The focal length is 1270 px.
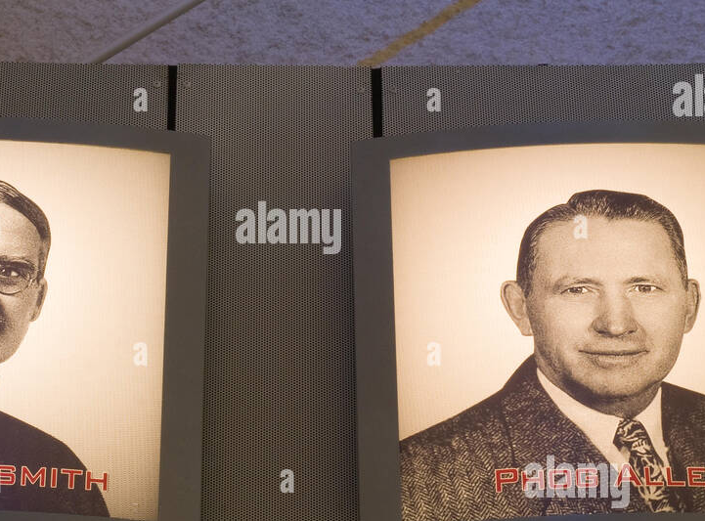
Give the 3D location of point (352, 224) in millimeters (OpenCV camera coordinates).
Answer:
(0, -59, 2066)

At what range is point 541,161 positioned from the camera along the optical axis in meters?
2.01

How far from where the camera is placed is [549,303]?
1.92m

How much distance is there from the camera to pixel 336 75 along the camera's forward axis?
223cm

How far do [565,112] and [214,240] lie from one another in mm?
638

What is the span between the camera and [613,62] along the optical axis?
2980mm

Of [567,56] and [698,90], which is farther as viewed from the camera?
[567,56]

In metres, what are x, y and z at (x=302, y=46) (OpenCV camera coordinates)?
(-0.12, -0.51, 3.01)

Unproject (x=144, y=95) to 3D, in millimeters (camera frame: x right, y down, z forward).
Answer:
(-359, -285, 2185)

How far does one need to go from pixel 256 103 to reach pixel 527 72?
47cm

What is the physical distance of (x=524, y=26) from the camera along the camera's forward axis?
3058mm

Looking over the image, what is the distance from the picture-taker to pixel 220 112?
218 cm

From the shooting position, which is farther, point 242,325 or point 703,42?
point 703,42

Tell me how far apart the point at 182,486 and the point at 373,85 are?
0.80 metres

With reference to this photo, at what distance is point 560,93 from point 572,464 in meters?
0.70

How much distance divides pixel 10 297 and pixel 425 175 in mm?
669

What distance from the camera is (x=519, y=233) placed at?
197 centimetres

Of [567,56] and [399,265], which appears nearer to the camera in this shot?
[399,265]

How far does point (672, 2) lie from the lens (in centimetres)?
306

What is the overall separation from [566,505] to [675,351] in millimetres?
300

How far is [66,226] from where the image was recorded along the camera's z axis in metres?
1.95
